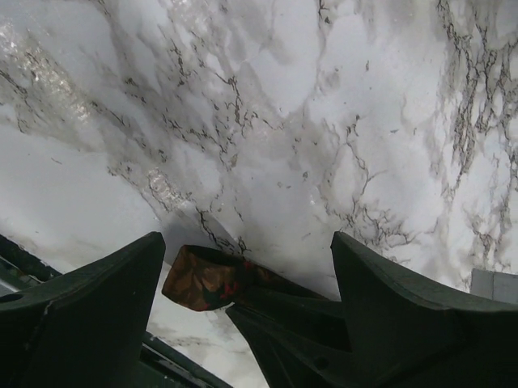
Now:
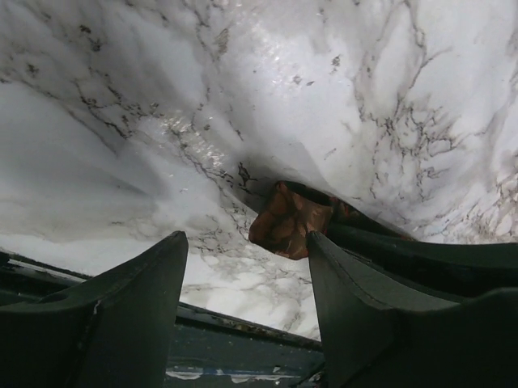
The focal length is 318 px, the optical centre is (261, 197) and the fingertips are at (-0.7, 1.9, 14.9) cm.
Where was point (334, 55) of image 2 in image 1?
[303, 171]
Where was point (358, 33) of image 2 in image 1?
[318, 159]
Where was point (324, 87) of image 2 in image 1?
[298, 190]
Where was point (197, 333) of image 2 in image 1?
out of view
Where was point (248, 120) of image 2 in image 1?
[247, 208]
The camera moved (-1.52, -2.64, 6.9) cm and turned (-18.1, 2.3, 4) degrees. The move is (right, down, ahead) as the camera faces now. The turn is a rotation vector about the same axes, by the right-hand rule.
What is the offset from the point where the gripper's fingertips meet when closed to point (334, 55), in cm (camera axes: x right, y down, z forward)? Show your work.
Match in image 1: (303, 171)
Lens distortion: small
Without the rotation = (303, 171) rotated by (18.1, -2.3, -4) degrees = (287, 61)
Disparity in x = 287 - 334 = -47 px
Pixels from centre = 287 - 261 = 26 px
Depth = (focal length * move right - pixels from centre * move ahead) / disparity = (318 * (-1.52) - 26 * 6.9) / (-47) = (-483.36 - 179.4) / (-47) = -662.76 / (-47) = 14.1 cm
Right of the camera = (x - centre x) * depth / focal length = (334 - 261) * 14.1 / 318 = 3.2 cm
Down from the camera = (y - centre y) * depth / focal length = (55 - 197) * 14.1 / 318 = -6.3 cm
From the fingertips = (right, down, depth) - fingertips = (3.2, -6.3, 14.1) - (-0.7, 1.9, 14.9) = (3.9, -8.2, -0.8) cm
Would the fingertips close on that exact spot? no
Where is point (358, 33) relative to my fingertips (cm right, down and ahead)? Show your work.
Match in image 1: (318, 159)
Lens distortion: small
Without the rotation = (318, 159) rotated by (18.1, -2.3, -4) degrees = (303, 46)
Disparity in x = 303 - 358 = -55 px
Pixels from centre = 303 - 261 = 42 px
Depth = (focal length * move right - pixels from centre * move ahead) / disparity = (318 * (-1.52) - 42 * 6.9) / (-55) = (-483.36 - 289.8) / (-55) = -773.16 / (-55) = 14.1 cm
Right of the camera = (x - centre x) * depth / focal length = (358 - 261) * 14.1 / 318 = 4.3 cm
Down from the camera = (y - centre y) * depth / focal length = (33 - 197) * 14.1 / 318 = -7.3 cm
From the fingertips = (right, down, depth) - fingertips = (4.3, -7.3, 14.1) - (-0.7, 1.9, 14.9) = (5.0, -9.2, -0.8) cm
Would the fingertips close on that exact spot? no
